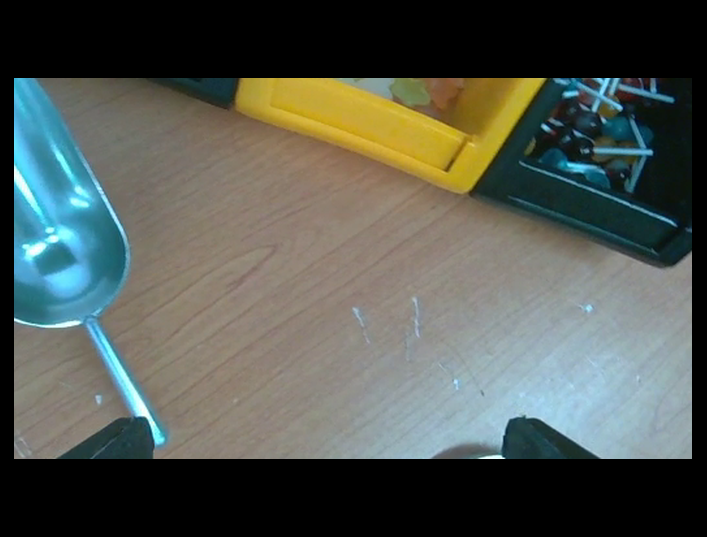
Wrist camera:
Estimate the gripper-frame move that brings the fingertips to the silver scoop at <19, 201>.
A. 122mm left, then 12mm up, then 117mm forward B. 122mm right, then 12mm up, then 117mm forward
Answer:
A.
